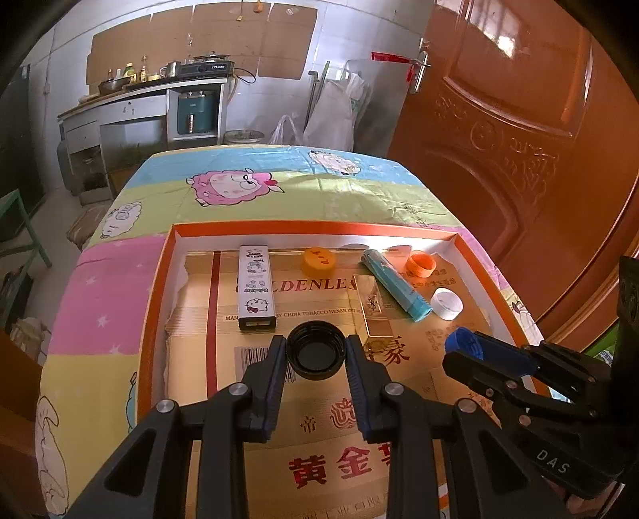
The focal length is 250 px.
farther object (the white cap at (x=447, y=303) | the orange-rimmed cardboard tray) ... The white cap
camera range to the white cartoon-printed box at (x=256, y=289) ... 0.166m
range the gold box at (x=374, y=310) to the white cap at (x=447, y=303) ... 0.082m
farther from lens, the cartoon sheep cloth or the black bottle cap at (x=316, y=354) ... The cartoon sheep cloth
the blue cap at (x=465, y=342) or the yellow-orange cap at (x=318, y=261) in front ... The blue cap
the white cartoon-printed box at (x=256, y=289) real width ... 0.024m
